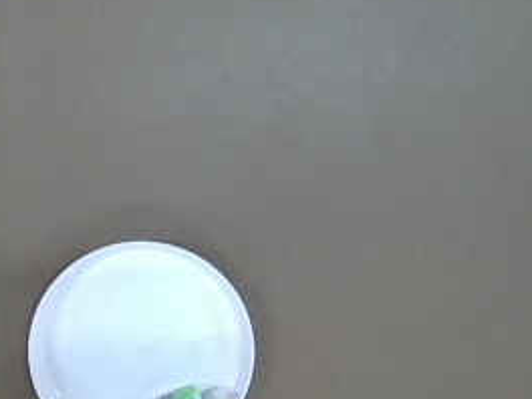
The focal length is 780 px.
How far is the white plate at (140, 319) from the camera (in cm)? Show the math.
Actual span ~ 18.3 cm
Edge pixels: (29, 351), (252, 351)
Span in pixels = 252 - 29 = 223 px
Depth = focal length * actual span / span in pixels = 780 * 18.3 / 223 = 64.0 cm
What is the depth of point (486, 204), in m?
0.640
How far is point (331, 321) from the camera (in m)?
0.650
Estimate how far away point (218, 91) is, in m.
0.628
